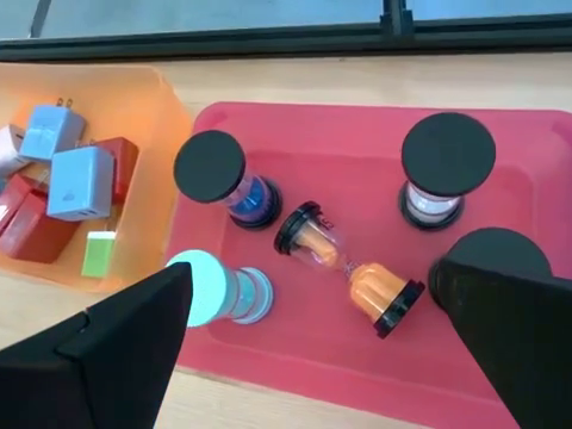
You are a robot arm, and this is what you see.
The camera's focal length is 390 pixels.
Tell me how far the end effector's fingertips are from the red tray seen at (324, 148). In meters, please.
Distance is 0.229 m.
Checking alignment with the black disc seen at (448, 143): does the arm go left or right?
Right, judging by the image.
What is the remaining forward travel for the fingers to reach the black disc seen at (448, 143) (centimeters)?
The black disc seen at (448, 143) is 10.7 cm ahead.
